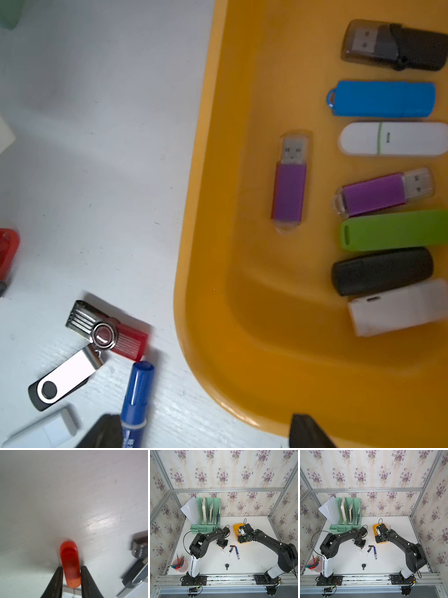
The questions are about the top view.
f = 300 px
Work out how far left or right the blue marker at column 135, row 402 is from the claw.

39 mm left

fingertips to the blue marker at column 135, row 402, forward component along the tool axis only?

About 68 mm

